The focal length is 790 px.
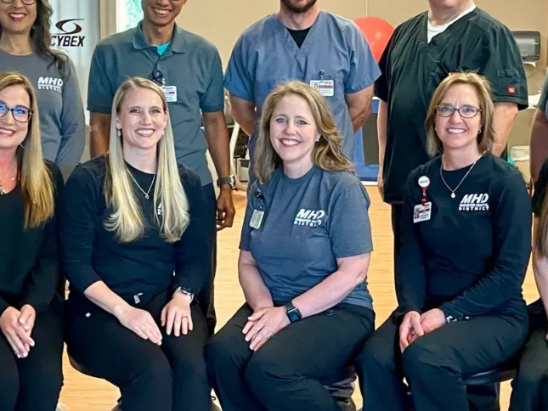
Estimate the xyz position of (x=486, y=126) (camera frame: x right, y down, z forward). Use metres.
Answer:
(0.63, -0.23, 2.30)

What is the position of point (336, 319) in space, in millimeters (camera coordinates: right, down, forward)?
(184, 334, 2304)

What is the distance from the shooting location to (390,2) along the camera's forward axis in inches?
337

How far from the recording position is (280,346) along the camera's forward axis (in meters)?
2.20

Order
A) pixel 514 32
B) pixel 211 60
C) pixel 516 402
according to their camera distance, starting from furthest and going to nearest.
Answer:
pixel 514 32 → pixel 211 60 → pixel 516 402

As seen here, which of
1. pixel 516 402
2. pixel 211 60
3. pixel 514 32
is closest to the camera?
pixel 516 402

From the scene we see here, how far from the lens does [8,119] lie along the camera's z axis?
2312mm

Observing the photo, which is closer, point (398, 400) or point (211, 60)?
point (398, 400)

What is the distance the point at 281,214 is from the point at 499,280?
2.19ft

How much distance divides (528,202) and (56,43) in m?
4.65

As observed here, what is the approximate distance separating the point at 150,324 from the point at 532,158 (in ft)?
4.80

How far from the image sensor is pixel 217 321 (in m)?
4.27

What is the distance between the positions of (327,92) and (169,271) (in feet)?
2.74

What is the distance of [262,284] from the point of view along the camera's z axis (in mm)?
2424

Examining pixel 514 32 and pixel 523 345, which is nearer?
pixel 523 345

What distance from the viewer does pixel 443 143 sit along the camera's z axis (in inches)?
92.5

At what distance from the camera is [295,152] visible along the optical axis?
92.0 inches

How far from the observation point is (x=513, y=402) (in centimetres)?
207

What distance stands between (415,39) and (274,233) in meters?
0.91

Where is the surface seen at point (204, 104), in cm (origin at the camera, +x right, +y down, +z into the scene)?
(-25, -37, 283)

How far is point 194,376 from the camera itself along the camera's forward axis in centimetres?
217

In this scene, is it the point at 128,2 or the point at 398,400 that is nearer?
the point at 398,400

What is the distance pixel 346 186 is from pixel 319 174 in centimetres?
9
